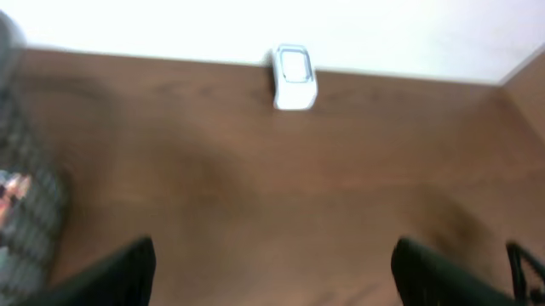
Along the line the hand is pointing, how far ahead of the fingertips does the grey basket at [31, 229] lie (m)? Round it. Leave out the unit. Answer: 0.17
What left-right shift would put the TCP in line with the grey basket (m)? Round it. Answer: left 0.27
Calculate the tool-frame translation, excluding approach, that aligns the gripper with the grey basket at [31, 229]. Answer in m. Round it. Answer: left 0.27, down 0.14
